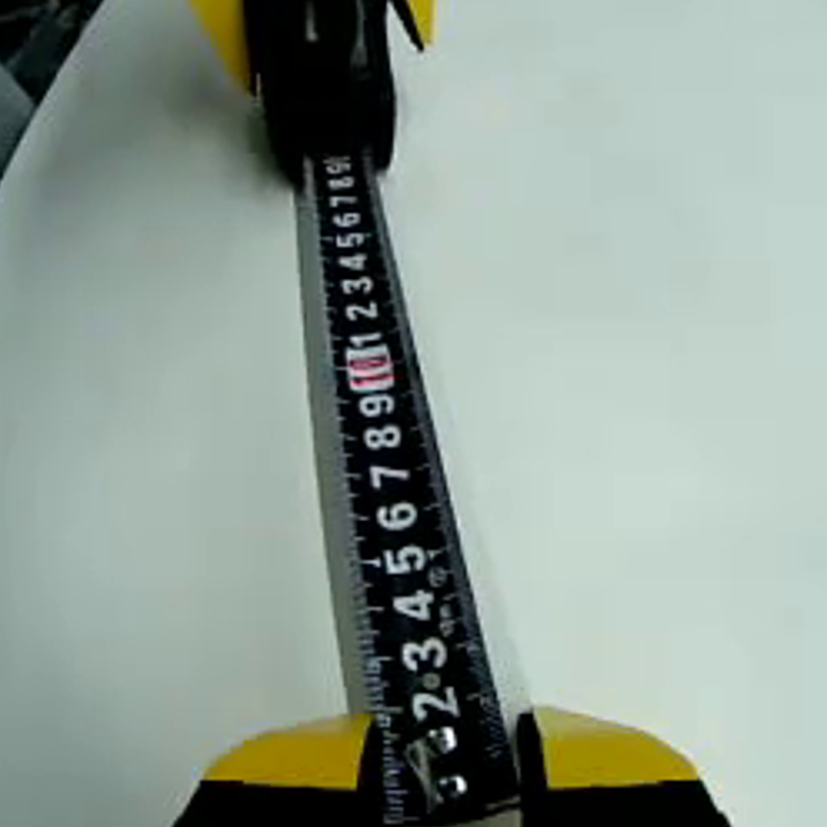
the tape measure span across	1.0 inches
